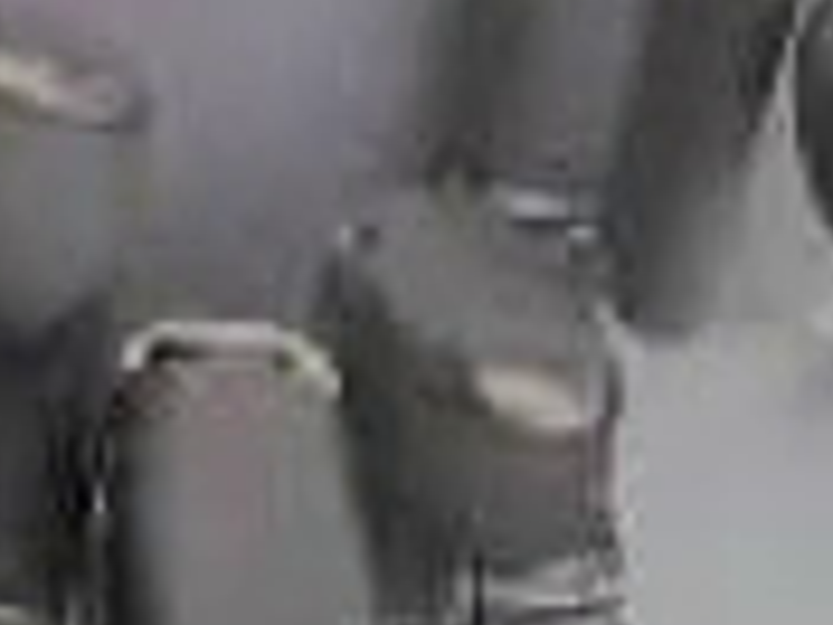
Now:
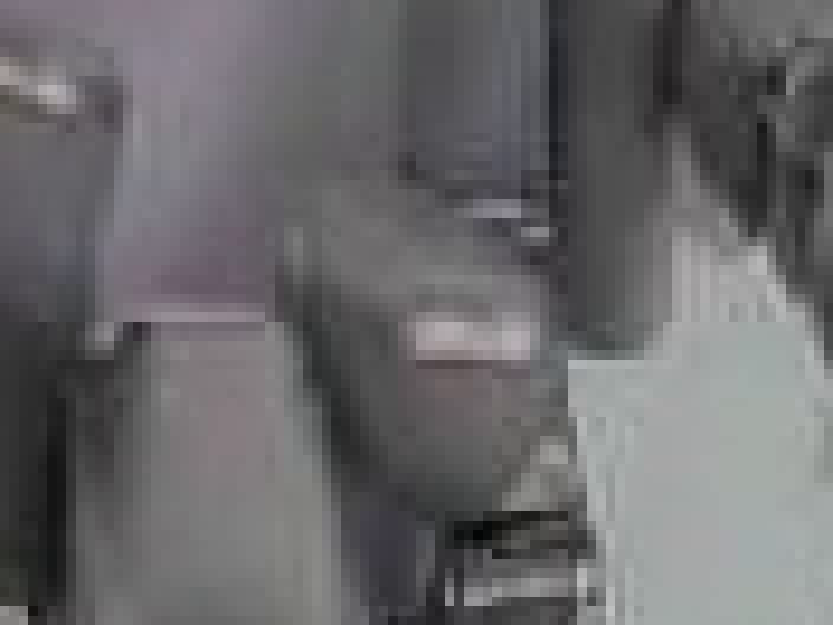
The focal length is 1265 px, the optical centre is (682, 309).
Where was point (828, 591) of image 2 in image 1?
out of view
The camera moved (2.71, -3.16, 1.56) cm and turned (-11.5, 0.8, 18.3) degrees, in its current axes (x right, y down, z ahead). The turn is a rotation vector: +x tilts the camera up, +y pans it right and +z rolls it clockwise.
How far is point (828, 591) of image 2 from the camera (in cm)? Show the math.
Match in image 1: out of view, so can't triangulate
Depth by eye ≈ 31.5 cm
